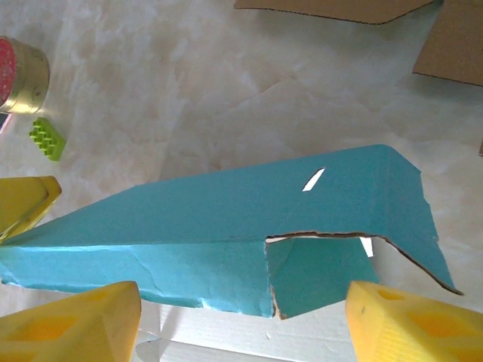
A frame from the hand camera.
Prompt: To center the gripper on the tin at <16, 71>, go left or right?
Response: left

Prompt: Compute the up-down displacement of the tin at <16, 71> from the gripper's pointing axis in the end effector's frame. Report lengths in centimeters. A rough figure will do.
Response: up by 4

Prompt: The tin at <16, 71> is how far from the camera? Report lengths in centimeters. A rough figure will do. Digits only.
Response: 37

